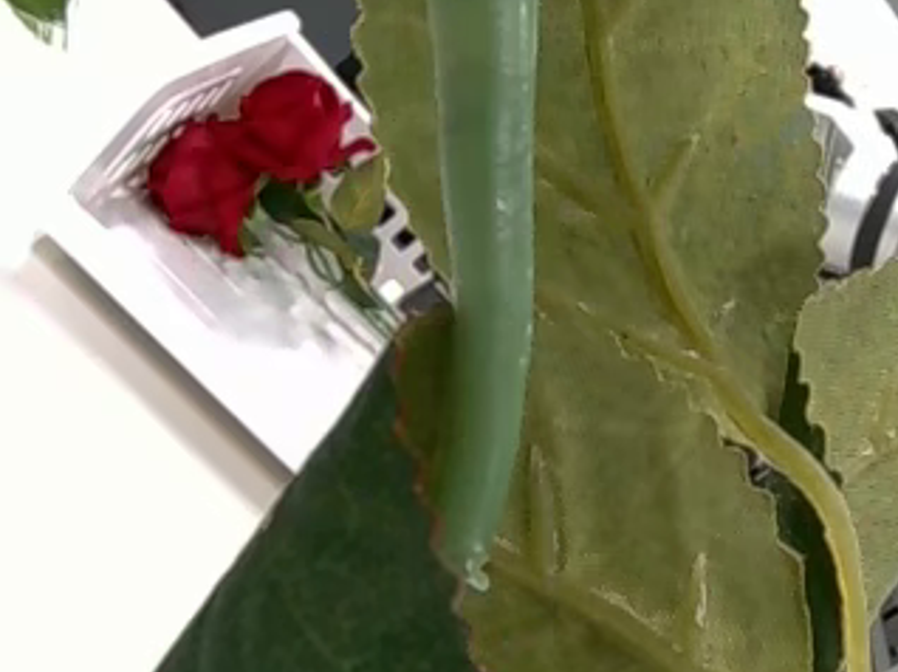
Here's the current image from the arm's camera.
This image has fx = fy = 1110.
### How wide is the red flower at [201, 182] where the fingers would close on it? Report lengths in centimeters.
6.6 centimeters

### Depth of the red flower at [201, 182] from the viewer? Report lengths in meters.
0.699 meters

